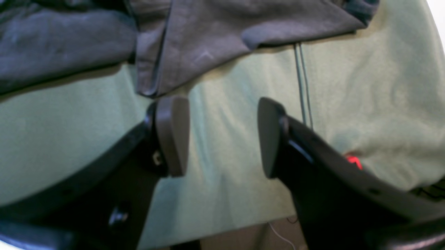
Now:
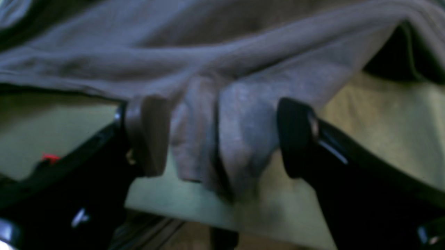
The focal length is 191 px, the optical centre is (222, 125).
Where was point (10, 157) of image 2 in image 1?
out of view
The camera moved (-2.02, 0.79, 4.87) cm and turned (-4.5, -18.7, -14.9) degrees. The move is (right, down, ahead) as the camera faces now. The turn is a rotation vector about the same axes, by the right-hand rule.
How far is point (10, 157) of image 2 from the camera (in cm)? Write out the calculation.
In image 1: out of view, so can't triangulate
Estimated depth ≈ 21.6 cm
